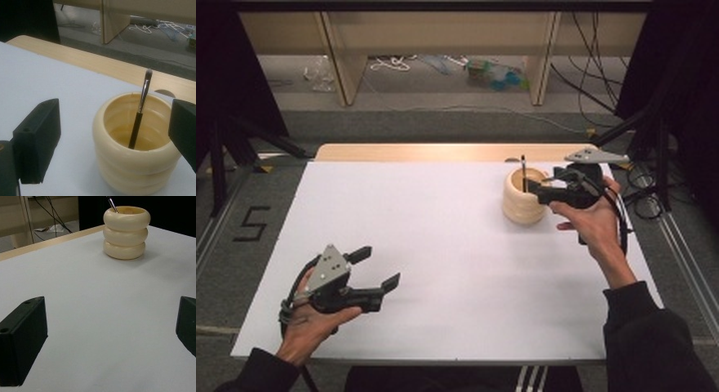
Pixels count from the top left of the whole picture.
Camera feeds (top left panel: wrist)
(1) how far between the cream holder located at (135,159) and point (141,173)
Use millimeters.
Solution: 22 millimeters.
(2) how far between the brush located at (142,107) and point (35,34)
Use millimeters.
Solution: 1410 millimeters.
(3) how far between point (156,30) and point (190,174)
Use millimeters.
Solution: 2135 millimeters.
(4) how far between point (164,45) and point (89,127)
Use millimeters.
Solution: 1808 millimeters.
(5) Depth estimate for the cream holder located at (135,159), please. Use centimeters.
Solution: 16.5 centimeters.
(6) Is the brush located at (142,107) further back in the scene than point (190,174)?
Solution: Nope.
